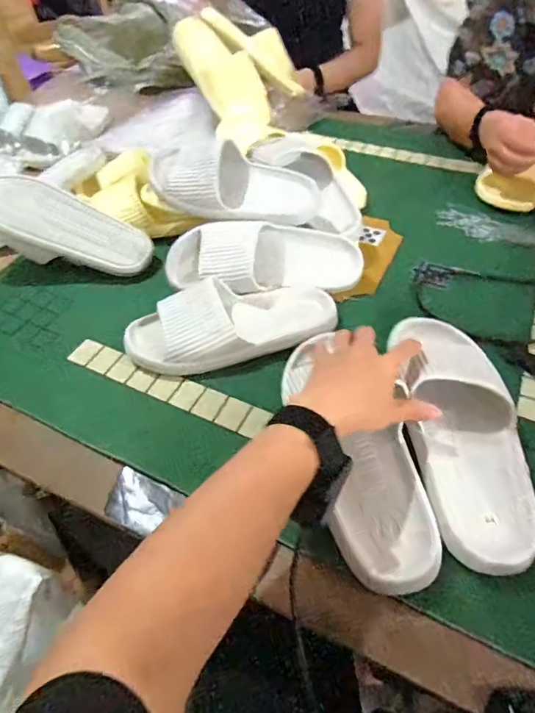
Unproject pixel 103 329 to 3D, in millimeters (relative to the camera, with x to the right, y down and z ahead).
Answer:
(-215, -35, 620)

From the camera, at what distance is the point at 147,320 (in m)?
0.608

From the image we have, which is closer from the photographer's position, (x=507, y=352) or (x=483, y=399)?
(x=483, y=399)

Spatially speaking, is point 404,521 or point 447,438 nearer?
point 404,521

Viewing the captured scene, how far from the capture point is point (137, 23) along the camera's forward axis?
1.306 m

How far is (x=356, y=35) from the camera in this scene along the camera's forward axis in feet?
3.570

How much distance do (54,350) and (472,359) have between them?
19.74 inches

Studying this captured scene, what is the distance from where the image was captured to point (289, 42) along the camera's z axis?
110.9cm

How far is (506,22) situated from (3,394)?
991 millimetres

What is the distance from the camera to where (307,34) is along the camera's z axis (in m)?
1.096

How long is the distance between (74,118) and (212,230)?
56.3 centimetres

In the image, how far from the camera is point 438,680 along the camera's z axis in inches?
14.46

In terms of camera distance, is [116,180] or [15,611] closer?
[15,611]

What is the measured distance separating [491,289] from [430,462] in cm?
30.0

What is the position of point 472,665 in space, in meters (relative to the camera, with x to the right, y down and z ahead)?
(0.162, 0.243, 0.374)

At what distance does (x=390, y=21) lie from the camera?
2.009m

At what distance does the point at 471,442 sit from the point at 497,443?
0.023 m

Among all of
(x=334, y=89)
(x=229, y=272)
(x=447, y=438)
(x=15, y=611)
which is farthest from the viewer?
(x=334, y=89)

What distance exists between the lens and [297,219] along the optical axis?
0.666 m

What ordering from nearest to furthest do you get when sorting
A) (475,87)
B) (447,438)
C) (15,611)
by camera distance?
(15,611), (447,438), (475,87)

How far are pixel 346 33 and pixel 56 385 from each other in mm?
1028

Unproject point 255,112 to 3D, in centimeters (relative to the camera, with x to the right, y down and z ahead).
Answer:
(-2.4, -47.9, 93.4)

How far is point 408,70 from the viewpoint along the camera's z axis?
6.841 ft
